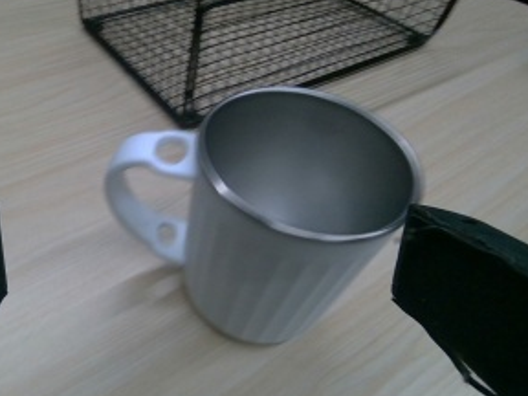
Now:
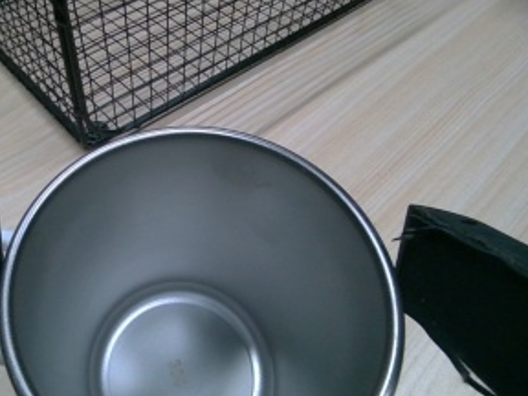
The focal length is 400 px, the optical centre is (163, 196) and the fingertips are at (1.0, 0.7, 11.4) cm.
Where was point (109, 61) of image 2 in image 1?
[216, 63]
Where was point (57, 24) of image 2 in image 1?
[194, 27]
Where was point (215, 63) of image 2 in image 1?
[291, 77]
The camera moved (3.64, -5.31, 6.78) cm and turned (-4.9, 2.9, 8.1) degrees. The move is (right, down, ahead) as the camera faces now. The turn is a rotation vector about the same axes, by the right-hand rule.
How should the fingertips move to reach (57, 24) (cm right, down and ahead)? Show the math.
Same point in image 1: (194, 27)
Lens distortion: small
Without the rotation = (194, 27) rotated by (4.9, -2.9, -8.1) degrees = (147, -16)
Disparity in x = 147 - 57 = 90 px
Pixels from centre = 147 - 163 = -16 px
Depth = (focal length · move right - pixels from centre · move ahead) / disparity = (400 · 3.64 - (-16) · 6.78) / 90 = (1456 - (-108.48)) / 90 = 1564.48 / 90 = 17.4 cm
Right of the camera = (x - centre x) · depth / focal length = (57 - 163) · 17.4 / 400 = -4.6 cm
Down from the camera = (y - centre y) · depth / focal length = (24 - 196) · 17.4 / 400 = -7.5 cm
From the fingertips = (right, down, depth) - fingertips = (-4.6, -7.5, 17.4) - (1.0, 0.7, 11.4) = (-5.6, -8.2, 6.0) cm
Would closing now pinch that exact spot? no
